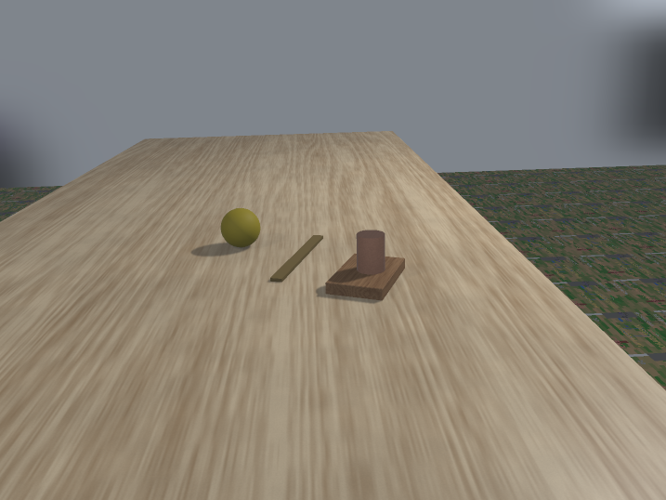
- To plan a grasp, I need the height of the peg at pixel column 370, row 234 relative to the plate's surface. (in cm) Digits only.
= 3
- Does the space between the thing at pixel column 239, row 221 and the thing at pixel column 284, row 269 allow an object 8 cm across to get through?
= no
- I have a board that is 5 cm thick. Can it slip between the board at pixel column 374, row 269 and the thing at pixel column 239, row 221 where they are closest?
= yes
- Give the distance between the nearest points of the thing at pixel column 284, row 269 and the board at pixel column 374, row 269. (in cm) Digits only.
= 5
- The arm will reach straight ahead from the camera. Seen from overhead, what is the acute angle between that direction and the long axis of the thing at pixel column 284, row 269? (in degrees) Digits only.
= 16
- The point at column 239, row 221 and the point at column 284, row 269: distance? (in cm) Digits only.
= 8
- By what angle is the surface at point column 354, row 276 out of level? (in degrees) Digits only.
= 1
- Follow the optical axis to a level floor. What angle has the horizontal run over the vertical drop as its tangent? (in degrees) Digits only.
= 71
